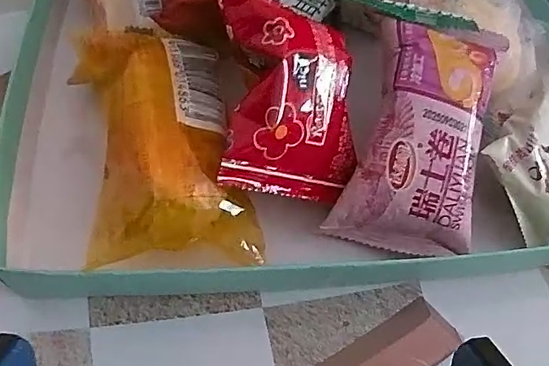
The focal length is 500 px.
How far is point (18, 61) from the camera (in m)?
0.20
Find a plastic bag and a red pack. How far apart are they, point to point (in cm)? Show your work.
Plastic bag: pixel (159, 196), depth ≈ 15.9 cm
Red pack: pixel (291, 137), depth ≈ 17.1 cm
Offset in the image plane ≈ 4.8 cm
Depth offset = 17.1 - 15.9 = 1.2 cm
Total distance = √(offset in the image plane² + depth offset²) = √(4.8² + 1.2²) = 4.9 cm
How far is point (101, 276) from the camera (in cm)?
16.0
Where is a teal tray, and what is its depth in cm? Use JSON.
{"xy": [200, 277], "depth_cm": 16.7}
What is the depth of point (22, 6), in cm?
26.2
